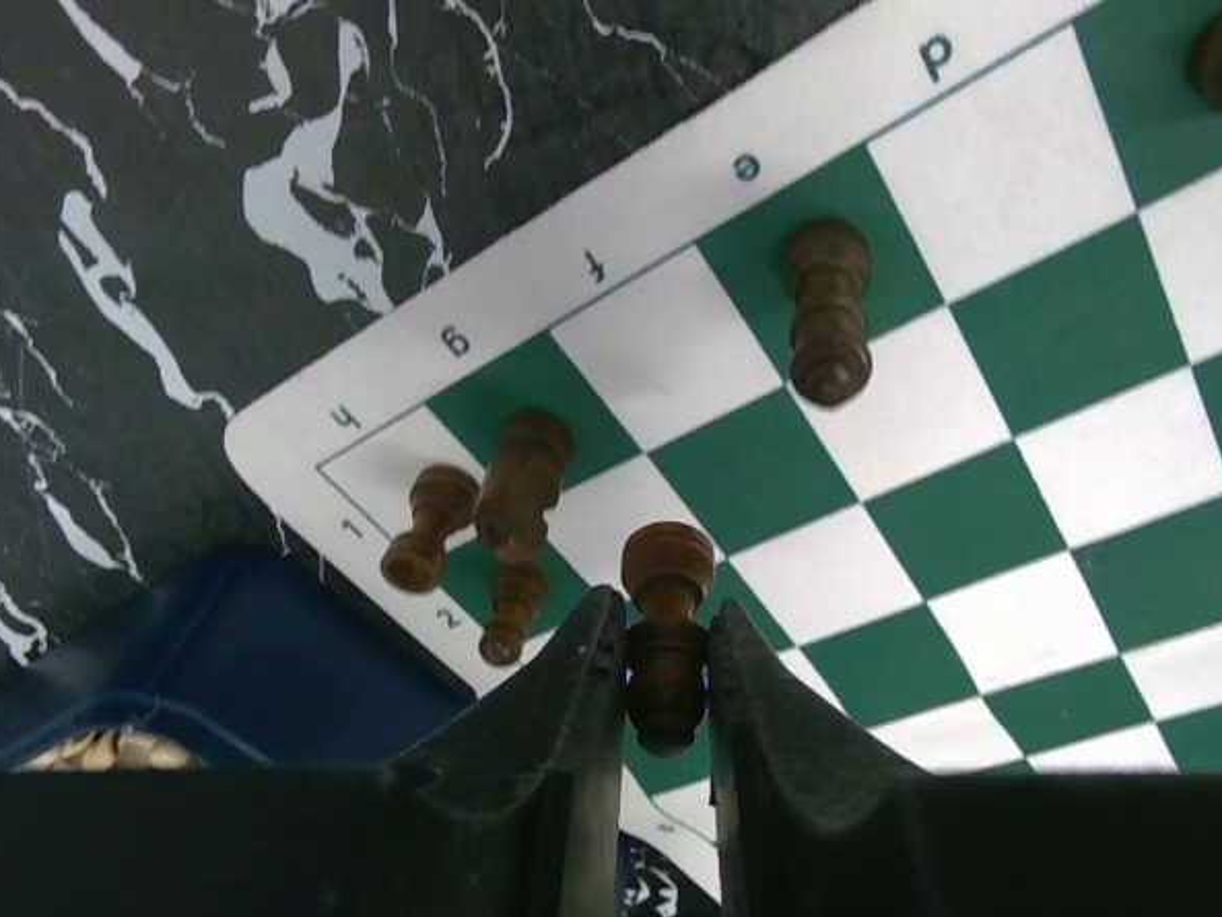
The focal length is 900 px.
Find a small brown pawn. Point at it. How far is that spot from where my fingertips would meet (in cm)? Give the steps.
Where the fingertips would meet: pixel (666, 609), depth: about 14.9 cm
Small brown pawn: pixel (444, 489), depth: about 21.2 cm
Ahead = object depth - fingertip depth = 21.2 - 14.9 = 6.3 cm
Right of the fingertips: about -5.4 cm
Down from the fingertips: about -2.1 cm
Straight-line distance = sqrt(ahead^2 + right^2 + down^2) = sqrt(6.3^2 + (-5.4)^2 + (-2.1)^2) = 8.6 cm
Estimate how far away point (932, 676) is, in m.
0.244
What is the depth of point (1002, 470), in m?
0.200
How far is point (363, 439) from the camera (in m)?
0.213
